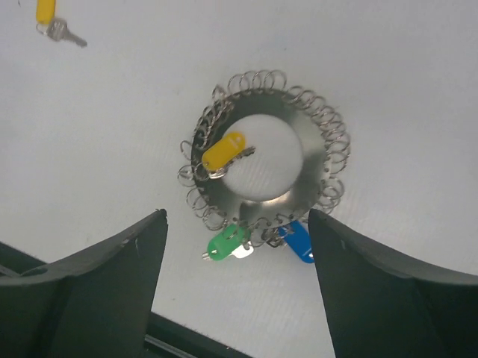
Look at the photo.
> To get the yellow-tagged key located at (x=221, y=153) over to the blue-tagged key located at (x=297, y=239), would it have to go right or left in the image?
right
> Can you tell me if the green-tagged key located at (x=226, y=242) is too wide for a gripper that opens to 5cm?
no
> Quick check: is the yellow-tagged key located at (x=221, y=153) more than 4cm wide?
no
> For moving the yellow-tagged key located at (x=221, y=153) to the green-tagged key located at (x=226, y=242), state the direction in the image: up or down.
down
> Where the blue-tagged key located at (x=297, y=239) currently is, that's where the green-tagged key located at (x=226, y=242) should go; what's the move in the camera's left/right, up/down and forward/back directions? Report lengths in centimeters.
6.8 to the right, 0.5 up, 1.2 back
